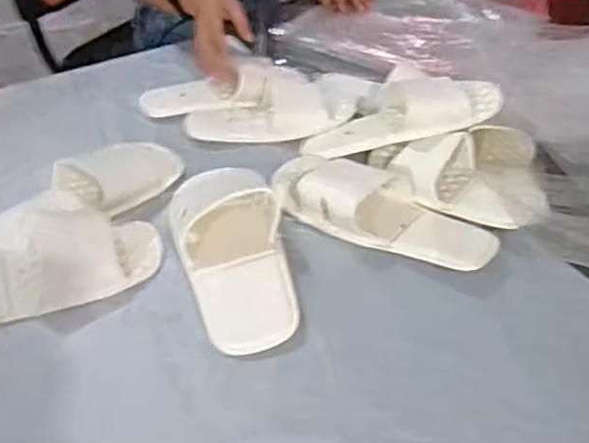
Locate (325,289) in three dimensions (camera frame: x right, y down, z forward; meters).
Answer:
(0.036, 0.074, 0.669)

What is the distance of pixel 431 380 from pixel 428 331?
0.057m

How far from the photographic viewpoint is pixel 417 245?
2.341 feet

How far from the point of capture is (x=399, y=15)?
119.1 cm

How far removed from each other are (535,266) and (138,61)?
71.4 cm

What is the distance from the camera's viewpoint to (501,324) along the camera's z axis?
2.010 feet

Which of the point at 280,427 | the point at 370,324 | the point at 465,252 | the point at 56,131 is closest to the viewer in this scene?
the point at 280,427

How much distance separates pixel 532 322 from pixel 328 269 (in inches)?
8.91

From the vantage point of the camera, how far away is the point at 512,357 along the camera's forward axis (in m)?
0.581

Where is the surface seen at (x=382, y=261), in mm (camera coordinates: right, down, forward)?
(102, 47, 703)

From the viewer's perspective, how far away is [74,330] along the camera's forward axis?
650 millimetres

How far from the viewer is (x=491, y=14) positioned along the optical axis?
1.146m

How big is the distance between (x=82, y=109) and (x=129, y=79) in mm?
104

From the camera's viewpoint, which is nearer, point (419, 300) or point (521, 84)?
point (419, 300)

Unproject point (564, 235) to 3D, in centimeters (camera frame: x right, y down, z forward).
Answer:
(32.0, 1.7, 70.5)

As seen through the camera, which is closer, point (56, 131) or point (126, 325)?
point (126, 325)

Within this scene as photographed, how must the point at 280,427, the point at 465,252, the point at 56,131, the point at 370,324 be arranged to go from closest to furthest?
the point at 280,427 → the point at 370,324 → the point at 465,252 → the point at 56,131

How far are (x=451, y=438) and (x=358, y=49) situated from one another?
2.467 feet

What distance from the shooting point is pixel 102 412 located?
0.577m

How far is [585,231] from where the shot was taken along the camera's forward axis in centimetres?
70.3

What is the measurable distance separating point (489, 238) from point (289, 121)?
13.09 inches

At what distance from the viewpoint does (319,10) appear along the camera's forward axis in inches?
49.33

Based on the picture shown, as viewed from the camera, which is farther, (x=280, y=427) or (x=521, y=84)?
(x=521, y=84)
